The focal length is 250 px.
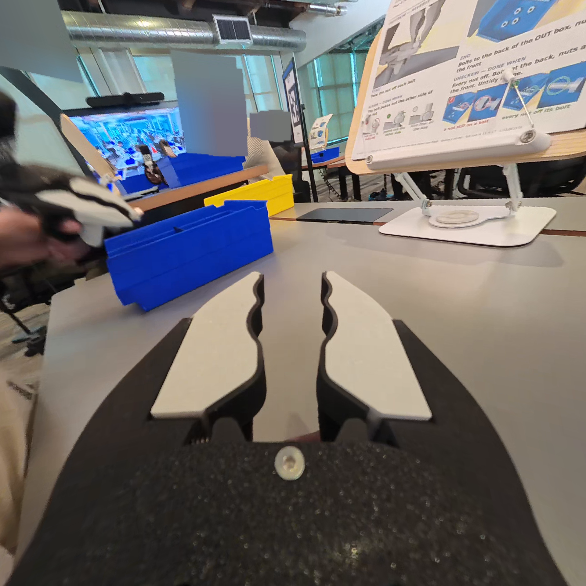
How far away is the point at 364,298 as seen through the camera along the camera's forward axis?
4.11 inches

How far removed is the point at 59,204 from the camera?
28.5 centimetres

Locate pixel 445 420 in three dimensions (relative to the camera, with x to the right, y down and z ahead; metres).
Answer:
(0.038, 0.031, 0.061)

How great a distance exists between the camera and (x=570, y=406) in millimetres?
154

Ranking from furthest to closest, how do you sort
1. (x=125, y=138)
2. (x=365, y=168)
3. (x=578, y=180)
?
(x=125, y=138)
(x=578, y=180)
(x=365, y=168)

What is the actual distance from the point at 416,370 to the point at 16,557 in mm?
258

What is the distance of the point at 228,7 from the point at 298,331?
6.153 metres

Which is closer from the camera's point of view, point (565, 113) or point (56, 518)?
point (56, 518)

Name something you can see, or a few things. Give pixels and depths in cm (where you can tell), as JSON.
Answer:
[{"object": "yellow bin", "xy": [253, 193]}, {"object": "instruction sheet", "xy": [460, 79], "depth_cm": 31.0}, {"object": "grey table", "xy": [412, 301], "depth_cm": 27.7}, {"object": "blue bin", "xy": [190, 253], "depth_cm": 41.6}, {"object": "white stand", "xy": [469, 225], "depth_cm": 39.7}]

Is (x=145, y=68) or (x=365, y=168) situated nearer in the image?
(x=365, y=168)

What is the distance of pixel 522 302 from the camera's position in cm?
23.8

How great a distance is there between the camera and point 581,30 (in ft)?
0.765

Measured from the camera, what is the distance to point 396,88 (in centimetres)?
37.4

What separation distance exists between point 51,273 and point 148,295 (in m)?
1.827

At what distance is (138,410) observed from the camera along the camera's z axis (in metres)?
0.063

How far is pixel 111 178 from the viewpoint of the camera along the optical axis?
1.076 metres

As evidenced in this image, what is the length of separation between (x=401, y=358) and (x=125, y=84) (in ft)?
18.529

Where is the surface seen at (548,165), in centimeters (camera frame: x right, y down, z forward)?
(119.3, -59.3, 114.7)
